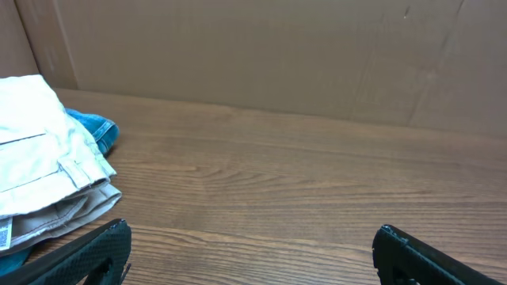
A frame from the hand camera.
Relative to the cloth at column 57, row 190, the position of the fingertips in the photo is lower.
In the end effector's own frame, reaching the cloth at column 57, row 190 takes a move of 18.7 cm to the left, 7.5 cm down and 12.7 cm forward.
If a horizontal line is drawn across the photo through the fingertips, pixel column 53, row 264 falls below it.
